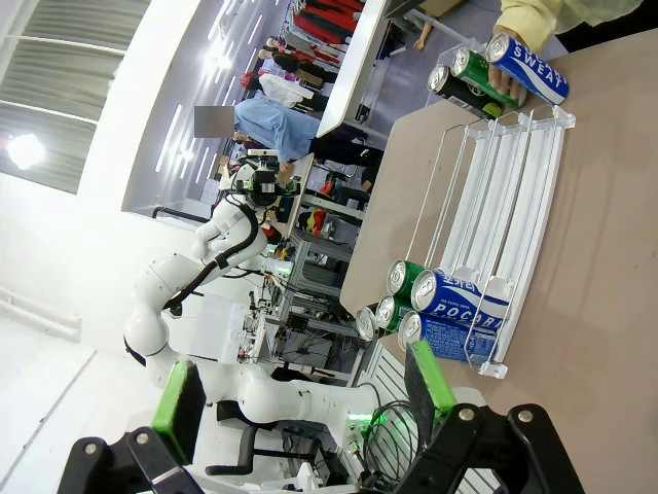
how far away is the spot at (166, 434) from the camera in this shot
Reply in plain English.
It's about 0.3 ft away.
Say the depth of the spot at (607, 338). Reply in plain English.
It's 1.2 ft away.
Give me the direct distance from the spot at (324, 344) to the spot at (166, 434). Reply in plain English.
Roughly 12.6 ft in a straight line.
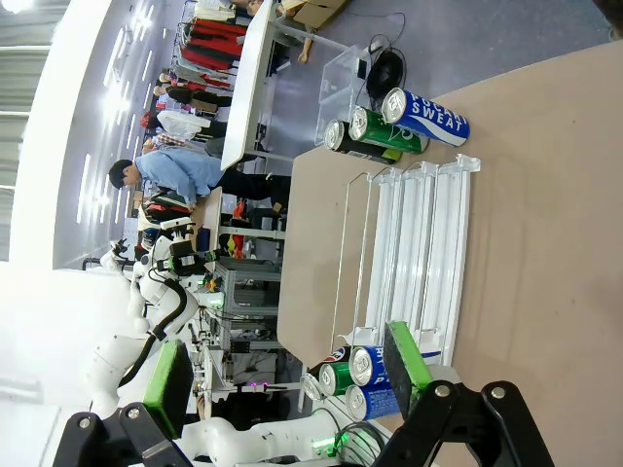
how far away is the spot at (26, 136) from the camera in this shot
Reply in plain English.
It's about 10.7 ft away.
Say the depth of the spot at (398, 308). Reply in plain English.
It's 2.3 ft away.
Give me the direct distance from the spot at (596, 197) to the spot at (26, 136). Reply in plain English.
Roughly 16.2 ft in a straight line.
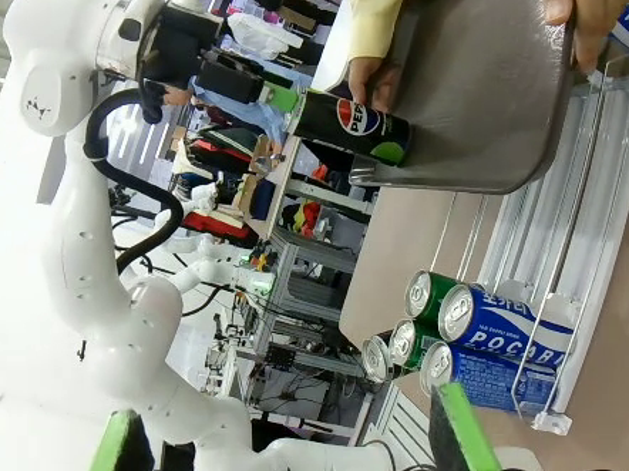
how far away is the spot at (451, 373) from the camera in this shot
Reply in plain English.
It's about 1.7 ft away.
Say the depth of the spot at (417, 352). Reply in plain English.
It's 1.9 ft away.
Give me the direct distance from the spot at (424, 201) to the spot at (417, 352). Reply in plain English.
Roughly 2.0 ft in a straight line.
